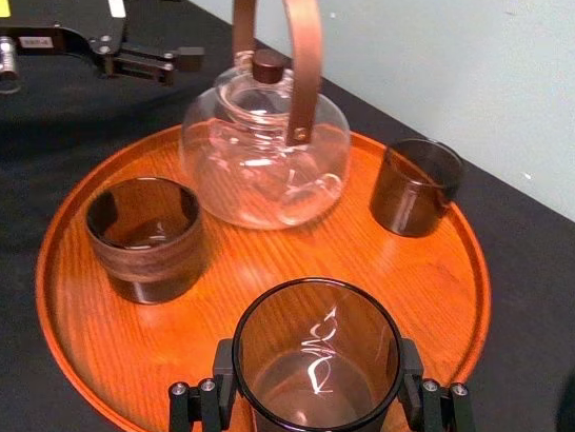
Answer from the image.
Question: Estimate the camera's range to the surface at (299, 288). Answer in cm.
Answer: 18.5 centimetres or so.

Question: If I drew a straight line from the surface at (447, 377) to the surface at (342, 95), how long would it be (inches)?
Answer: Roughly 15.2 inches in a straight line.

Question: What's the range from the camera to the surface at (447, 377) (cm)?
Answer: It's about 25.8 centimetres away.

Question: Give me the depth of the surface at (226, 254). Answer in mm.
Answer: Around 325 millimetres.

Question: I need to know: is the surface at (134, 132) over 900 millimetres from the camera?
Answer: Nope.

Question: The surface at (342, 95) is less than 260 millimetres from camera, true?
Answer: Nope.

